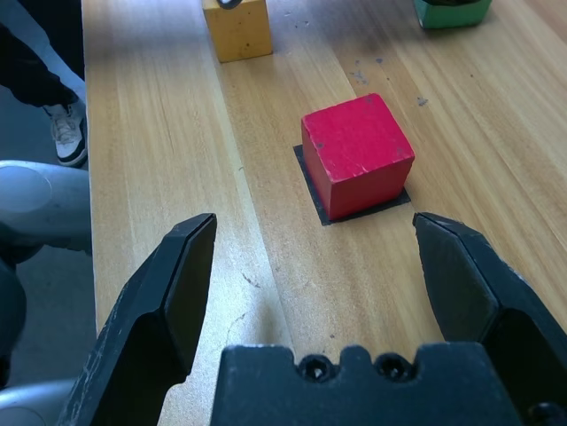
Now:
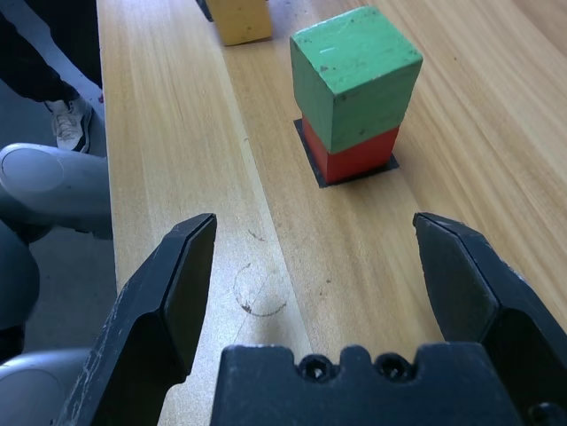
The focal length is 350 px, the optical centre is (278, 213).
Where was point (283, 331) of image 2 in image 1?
hidden
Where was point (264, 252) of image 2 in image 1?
[260, 301]
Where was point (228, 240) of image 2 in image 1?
[220, 286]
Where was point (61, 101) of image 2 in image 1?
[60, 105]
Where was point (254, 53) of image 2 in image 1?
[251, 70]
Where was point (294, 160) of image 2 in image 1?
[294, 192]
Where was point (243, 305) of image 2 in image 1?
hidden
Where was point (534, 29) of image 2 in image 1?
[559, 42]
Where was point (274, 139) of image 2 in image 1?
[271, 168]
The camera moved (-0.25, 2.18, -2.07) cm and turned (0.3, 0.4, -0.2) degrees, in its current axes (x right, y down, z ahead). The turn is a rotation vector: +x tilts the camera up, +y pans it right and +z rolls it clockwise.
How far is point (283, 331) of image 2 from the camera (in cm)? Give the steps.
Match in image 1: hidden, so can't triangulate
Depth by eye ≈ 17.0 cm
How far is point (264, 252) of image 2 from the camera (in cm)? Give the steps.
Match in image 1: (260, 301)
Lens distortion: small
Without the rotation = (260, 301) rotated by (-0.3, -0.4, 0.2) degrees = (257, 303)
Disparity in y = 303 − 252 = 51 px
Pixels from centre = 303 − 213 = 90 px
Depth = (focal length × move down − pixels from centre × move ahead) / disparity = (350 × 2.18 − 90 × (-2.07)) / 51 = (763 − (-186.3)) / 51 = 949.3 / 51 = 18.6 cm
